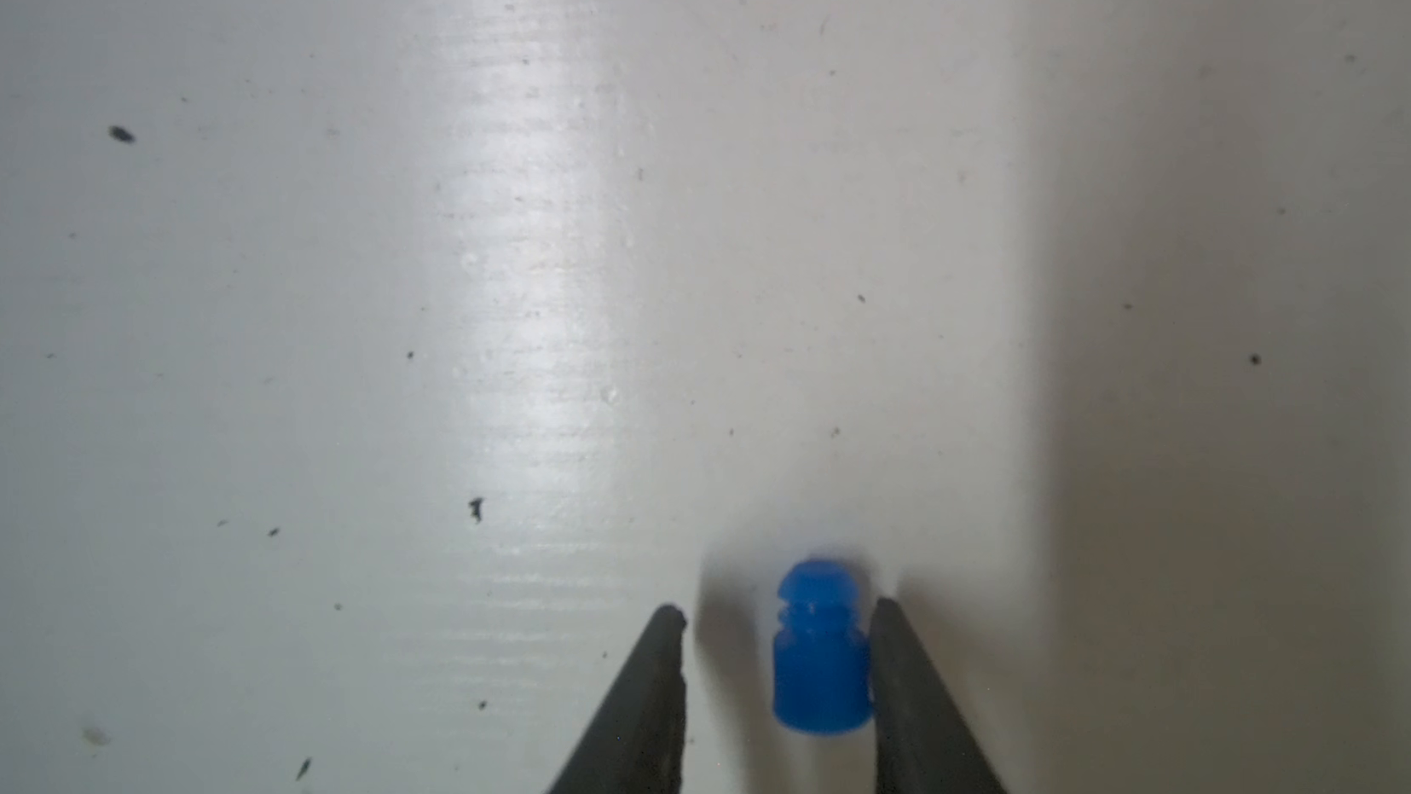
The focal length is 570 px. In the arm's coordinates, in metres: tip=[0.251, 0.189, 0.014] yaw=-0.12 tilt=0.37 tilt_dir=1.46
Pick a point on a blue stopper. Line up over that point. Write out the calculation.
Blue stopper: at (820, 646)
Where the gripper would land: (766, 641)
Offset right in the image ≈ 0.008 m
Offset up in the image ≈ 0.003 m
Image right, in the arm's axes = (cos(yaw), sin(yaw)) = (cos(-0.12), sin(-0.12)) = (0.993, -0.120)
Image up, in the arm's axes = (-sin(yaw), cos(yaw)) = (0.120, 0.993)
Move = offset right · image right + offset up · image up = 0.008 · (0.993, -0.120) + 0.003 · (0.120, 0.993) = (0.008, 0.002) m
New position = tip + move = (0.251, 0.189) + (0.008, 0.002) = (0.259, 0.191) m
Distance to move = √(0.008² + 0.002²) = 0.008 m
Lined up to begin with (within 0.02 m)? 0.008 < 0.02, so yes
